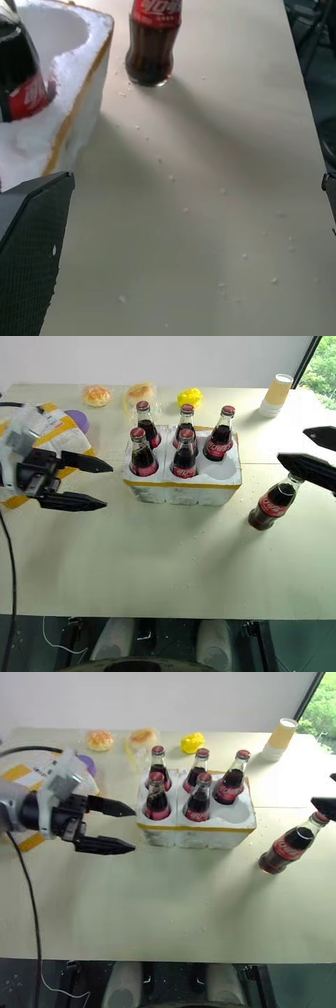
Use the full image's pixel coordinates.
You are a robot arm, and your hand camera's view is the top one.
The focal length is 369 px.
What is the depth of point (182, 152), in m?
0.356
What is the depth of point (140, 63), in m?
0.401
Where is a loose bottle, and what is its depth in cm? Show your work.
Location: (151, 21)
Endpoints: (131, 6), (181, 11)
Size in the image = sqrt((181 - 131)^2 + (11 - 6)^2) = 50 px
Actual size: about 5.1 cm
Depth = focal length * actual size / size in the image = 369 * 5.1 / 50 = 37.6 cm
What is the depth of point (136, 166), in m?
0.333
